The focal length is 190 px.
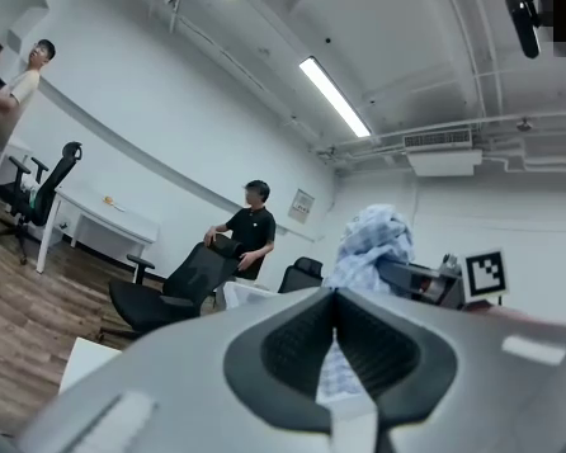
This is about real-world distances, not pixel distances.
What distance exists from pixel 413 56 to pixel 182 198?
339.7 cm

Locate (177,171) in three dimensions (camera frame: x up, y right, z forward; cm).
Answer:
(67.6, -144.6, 245.8)

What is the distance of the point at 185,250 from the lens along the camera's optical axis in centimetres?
274.9

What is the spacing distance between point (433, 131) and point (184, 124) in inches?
134.33

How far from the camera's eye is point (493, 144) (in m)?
1.251

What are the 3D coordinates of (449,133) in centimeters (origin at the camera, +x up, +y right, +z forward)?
(103.6, 189.9, 149.6)

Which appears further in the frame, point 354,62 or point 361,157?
point 361,157

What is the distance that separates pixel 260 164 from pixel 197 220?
4.193 feet

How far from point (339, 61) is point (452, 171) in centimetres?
216.9

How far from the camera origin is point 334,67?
6.022 ft

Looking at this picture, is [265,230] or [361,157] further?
[361,157]

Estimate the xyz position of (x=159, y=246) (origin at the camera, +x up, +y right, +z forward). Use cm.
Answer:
(-31.4, -169.2, 255.6)

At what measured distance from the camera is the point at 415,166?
7.295 ft

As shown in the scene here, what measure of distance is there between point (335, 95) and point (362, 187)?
211.2 cm

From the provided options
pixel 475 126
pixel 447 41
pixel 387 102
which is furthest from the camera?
pixel 387 102

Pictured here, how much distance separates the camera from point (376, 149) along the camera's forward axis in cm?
268.3

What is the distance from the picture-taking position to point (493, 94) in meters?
1.017

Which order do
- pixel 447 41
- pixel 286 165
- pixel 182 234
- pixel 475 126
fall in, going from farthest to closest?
pixel 286 165 > pixel 182 234 > pixel 475 126 > pixel 447 41

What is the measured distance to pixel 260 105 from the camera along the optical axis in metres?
2.809

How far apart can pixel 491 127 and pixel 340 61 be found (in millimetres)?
2210

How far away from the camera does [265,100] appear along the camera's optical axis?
2.737m

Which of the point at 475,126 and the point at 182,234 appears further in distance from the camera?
the point at 182,234

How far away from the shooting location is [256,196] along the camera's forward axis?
1.823 meters
